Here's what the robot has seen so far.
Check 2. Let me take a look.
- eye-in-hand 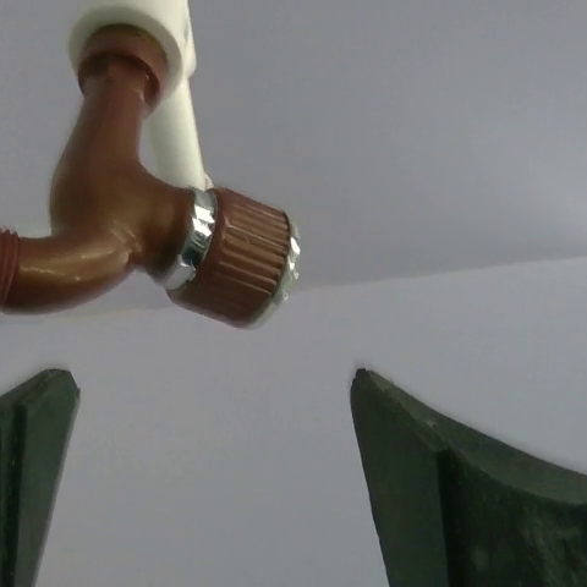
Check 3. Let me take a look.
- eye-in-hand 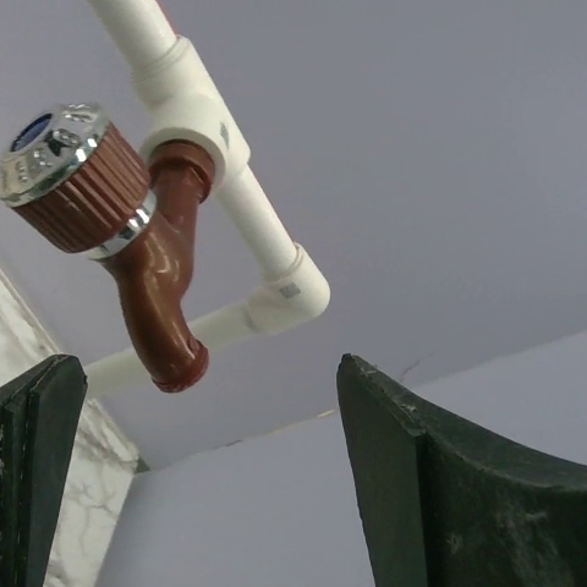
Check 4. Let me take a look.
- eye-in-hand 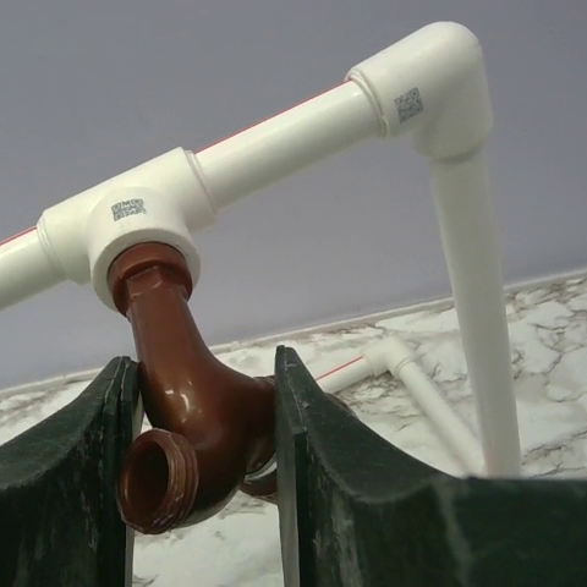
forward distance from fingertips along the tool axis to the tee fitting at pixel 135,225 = 4.8 cm
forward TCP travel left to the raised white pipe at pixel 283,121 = 9.8 cm
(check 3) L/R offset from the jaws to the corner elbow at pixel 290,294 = right by 4.2 cm
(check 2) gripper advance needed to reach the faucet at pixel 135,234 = 2.0 cm
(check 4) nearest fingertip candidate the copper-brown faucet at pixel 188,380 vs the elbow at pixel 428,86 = the copper-brown faucet
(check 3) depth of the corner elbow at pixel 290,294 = 30.8 cm
